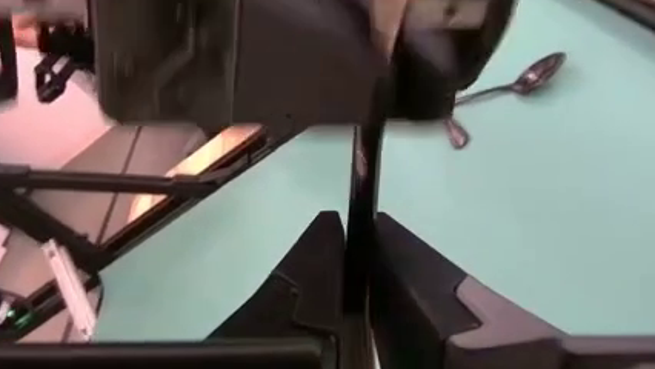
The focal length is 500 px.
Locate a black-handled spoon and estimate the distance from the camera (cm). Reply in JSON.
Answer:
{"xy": [359, 211], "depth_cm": 9.9}

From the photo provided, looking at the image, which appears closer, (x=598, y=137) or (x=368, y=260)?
(x=368, y=260)

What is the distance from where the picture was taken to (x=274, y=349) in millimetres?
36

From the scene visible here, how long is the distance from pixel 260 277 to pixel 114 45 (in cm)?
46.6

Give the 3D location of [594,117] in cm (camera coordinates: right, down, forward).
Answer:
(21.7, -5.5, 40.7)

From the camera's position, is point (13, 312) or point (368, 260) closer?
point (368, 260)

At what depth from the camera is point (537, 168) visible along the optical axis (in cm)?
41.2

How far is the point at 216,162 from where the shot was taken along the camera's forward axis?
2.402ft

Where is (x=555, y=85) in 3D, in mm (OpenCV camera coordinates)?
(209, -91, 455)

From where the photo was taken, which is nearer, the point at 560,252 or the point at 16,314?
the point at 560,252

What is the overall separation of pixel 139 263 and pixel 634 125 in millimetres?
662

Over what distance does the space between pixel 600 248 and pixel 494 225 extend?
0.08 m

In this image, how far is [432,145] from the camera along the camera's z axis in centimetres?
51.0

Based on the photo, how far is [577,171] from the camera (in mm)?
387

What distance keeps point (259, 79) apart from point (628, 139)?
0.37 m

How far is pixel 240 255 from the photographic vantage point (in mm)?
599

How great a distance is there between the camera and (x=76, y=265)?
2.485 feet

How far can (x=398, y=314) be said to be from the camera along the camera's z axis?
0.08 m
